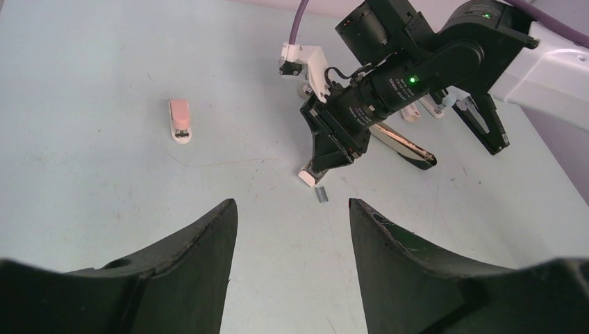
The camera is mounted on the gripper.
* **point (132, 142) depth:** 0.41 m
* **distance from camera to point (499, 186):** 0.61 m
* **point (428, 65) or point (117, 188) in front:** point (428, 65)
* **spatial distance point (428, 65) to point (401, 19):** 0.05 m
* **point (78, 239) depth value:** 0.34 m
